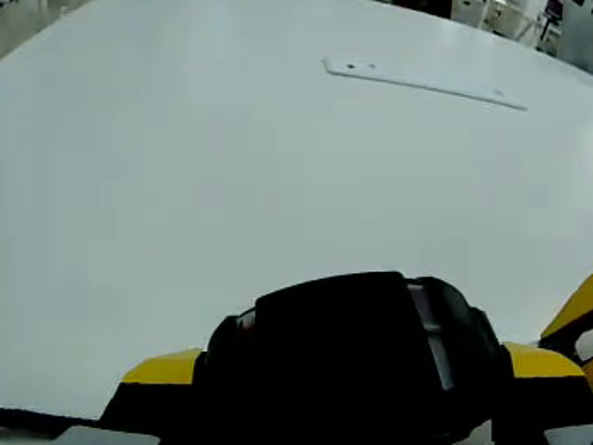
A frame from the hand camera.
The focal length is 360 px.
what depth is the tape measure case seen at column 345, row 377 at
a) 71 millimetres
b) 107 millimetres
a
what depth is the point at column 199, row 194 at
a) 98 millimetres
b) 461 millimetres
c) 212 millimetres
c
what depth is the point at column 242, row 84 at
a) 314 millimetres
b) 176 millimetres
a
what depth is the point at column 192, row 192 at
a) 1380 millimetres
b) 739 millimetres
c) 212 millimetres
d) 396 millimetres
c
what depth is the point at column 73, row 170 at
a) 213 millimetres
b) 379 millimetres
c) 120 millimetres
a
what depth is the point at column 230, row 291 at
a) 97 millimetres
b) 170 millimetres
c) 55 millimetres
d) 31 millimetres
b
